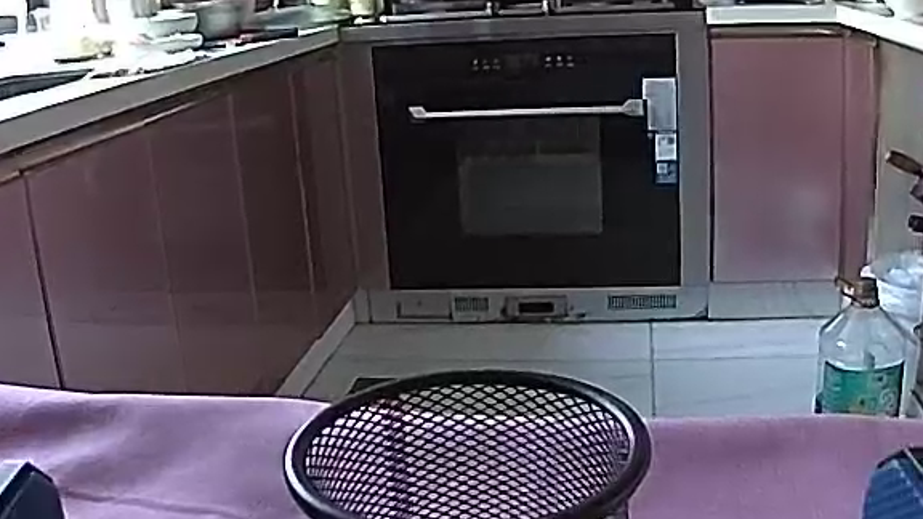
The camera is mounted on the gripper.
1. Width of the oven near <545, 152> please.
0.83 m
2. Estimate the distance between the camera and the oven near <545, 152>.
Somewhere near 2.45 m.
